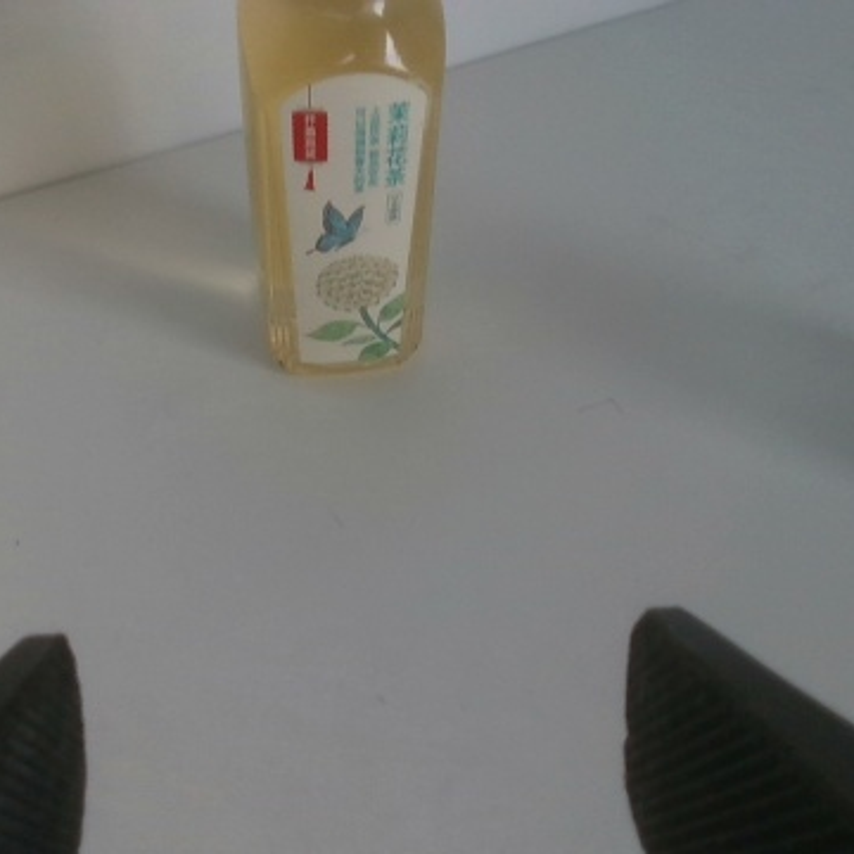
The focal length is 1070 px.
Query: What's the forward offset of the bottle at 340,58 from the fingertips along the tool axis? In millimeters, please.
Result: 208 millimeters
